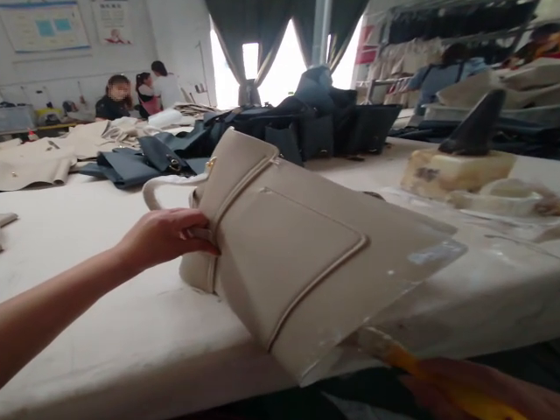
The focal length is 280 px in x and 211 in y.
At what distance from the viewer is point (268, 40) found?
6.585m

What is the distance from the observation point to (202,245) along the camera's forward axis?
11.75 inches

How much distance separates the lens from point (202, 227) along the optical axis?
299mm

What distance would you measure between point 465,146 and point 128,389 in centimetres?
73.2

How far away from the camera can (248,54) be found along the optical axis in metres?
6.729

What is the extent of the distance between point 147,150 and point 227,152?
65.5 cm

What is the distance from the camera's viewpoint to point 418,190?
28.46 inches

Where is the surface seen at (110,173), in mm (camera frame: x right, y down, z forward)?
(-543, -163, 804)

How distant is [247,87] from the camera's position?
22.672 ft

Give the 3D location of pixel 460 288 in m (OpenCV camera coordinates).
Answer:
(0.205, 0.127, 0.436)

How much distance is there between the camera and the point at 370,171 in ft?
3.022

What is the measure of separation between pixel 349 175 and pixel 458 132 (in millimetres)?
276

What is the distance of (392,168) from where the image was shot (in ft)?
3.083

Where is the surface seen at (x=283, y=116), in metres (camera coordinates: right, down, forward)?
(0.006, -0.383, 0.913)

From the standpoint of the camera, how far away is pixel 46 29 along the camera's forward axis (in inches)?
157.45
